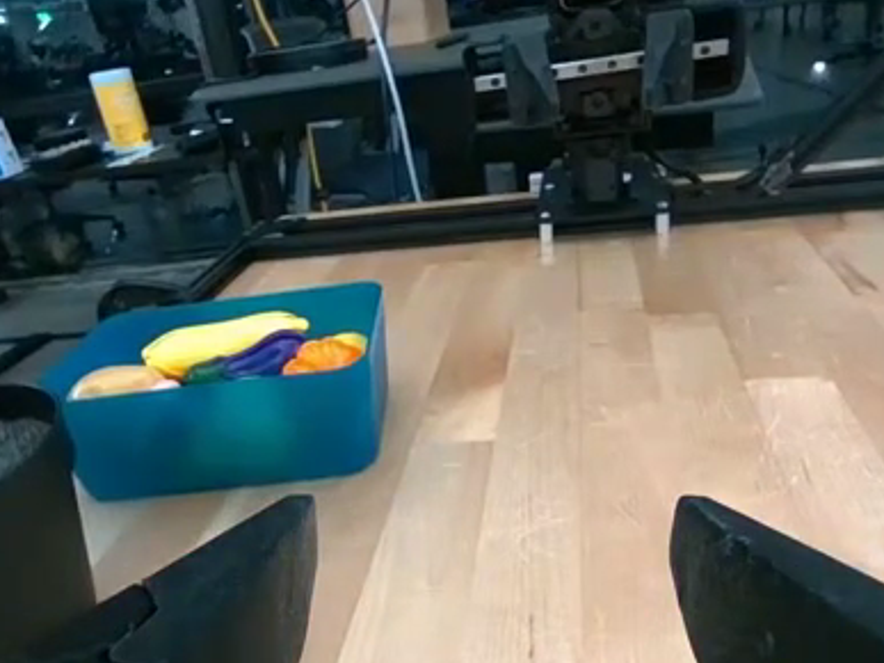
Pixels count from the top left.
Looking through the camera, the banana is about 17.3 in away.
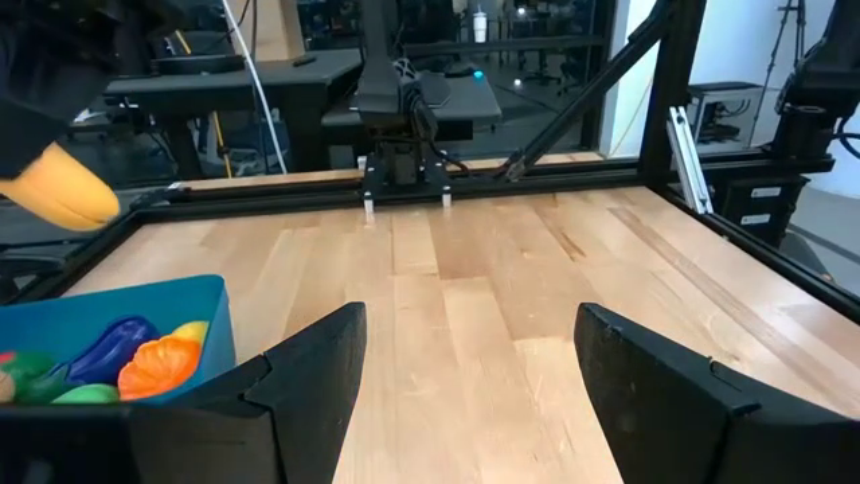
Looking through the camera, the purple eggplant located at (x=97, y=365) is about 10.7 in away.
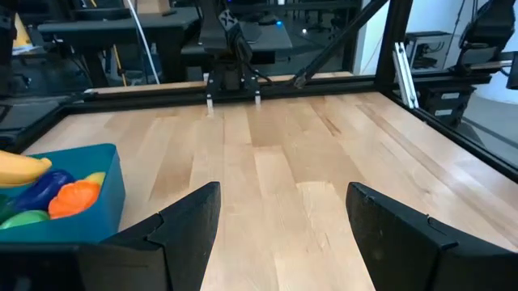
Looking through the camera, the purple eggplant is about 10.3 in away.
